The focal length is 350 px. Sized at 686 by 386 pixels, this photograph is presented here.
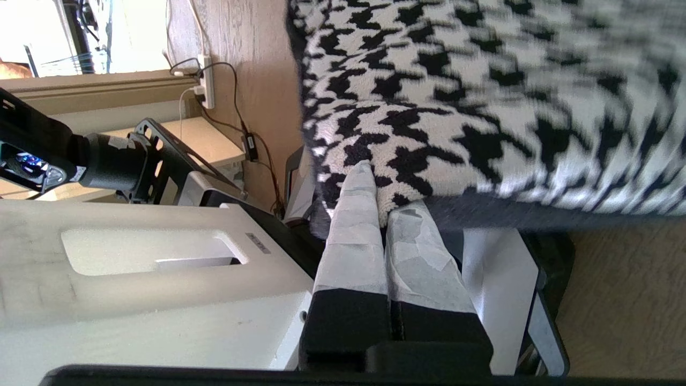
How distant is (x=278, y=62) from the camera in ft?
3.608

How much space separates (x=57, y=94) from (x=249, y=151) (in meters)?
0.705

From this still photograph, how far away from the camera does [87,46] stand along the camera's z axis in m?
2.716

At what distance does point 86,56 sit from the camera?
273.2cm

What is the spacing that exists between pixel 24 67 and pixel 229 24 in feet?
7.594

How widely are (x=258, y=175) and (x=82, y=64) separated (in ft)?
7.723

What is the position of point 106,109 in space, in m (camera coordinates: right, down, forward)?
(-0.938, -0.331, 1.361)

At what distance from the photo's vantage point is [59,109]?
1273 mm

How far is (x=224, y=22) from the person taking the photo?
125.3 cm

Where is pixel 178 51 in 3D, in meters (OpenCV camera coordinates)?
(-0.772, -0.664, 1.610)

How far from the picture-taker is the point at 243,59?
123.9 centimetres

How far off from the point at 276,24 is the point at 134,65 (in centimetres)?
151.6

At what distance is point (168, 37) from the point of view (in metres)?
1.655

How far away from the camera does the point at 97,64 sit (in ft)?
8.825

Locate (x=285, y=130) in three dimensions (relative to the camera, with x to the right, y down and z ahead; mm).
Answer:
(-199, -216, 1190)

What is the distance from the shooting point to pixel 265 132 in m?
1.283

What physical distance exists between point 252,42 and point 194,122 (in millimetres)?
575

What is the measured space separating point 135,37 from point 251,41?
1226 mm
